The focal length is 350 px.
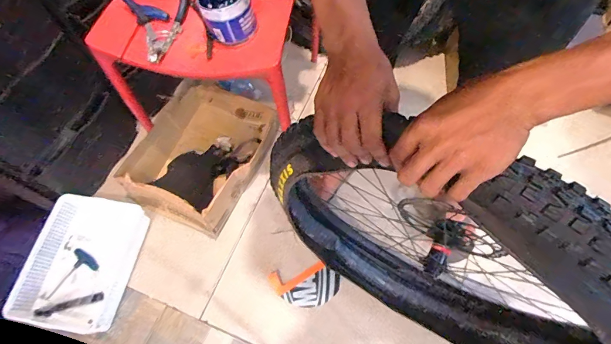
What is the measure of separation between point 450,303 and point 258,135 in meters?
0.721

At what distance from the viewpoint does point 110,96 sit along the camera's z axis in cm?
101.3

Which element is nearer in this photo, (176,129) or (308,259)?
(308,259)

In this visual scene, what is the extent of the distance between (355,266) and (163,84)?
33.02 inches

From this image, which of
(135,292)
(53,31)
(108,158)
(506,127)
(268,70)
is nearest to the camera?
(506,127)

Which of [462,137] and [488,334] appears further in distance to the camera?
[488,334]

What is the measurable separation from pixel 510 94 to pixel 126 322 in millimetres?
988

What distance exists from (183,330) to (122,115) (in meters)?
0.650

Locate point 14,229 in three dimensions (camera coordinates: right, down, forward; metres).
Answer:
(-0.730, 0.143, 0.885)

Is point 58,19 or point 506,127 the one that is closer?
point 506,127

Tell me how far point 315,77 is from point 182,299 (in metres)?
0.827

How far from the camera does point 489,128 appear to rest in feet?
1.008

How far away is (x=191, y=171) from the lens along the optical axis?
1.057m

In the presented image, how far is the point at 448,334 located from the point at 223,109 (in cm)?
82.9

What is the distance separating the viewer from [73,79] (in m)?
0.889

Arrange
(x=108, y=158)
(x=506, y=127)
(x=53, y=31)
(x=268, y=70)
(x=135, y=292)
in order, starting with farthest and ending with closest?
(x=108, y=158) > (x=135, y=292) > (x=53, y=31) > (x=268, y=70) > (x=506, y=127)

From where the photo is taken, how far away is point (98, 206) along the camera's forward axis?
3.263 feet

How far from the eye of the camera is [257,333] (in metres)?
0.882

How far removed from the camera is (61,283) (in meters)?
0.957

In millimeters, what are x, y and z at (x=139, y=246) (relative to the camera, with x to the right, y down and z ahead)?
(-454, 203, 968)

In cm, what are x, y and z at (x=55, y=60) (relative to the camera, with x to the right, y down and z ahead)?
(-58.1, -26.0, 82.2)

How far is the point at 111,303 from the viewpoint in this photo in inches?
35.35

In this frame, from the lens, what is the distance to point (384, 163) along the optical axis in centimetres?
40.7
